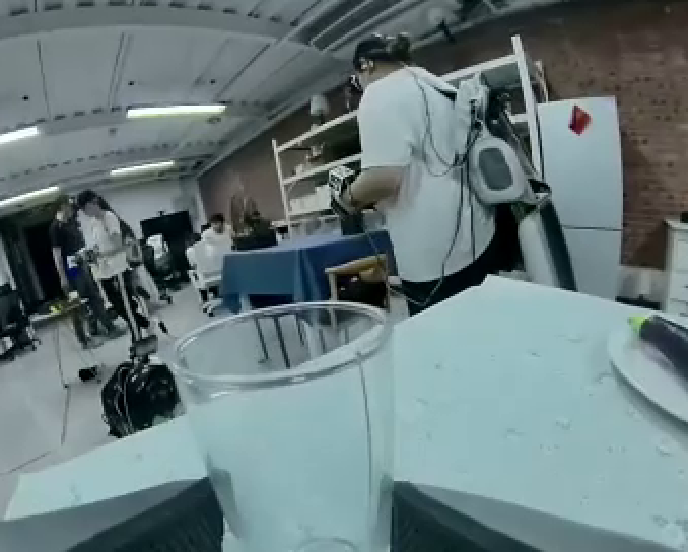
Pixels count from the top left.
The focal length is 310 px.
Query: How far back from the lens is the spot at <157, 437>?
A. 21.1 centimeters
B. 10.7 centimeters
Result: A.
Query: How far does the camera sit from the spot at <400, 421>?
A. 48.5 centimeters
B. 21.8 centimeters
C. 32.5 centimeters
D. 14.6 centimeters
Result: B.
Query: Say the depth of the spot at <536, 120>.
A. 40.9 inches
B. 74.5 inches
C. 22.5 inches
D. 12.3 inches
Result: B.
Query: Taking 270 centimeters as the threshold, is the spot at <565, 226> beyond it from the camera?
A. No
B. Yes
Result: A.
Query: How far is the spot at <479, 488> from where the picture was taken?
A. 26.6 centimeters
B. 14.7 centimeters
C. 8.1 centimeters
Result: B.
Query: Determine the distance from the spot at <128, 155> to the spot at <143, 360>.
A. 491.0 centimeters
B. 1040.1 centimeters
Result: A.
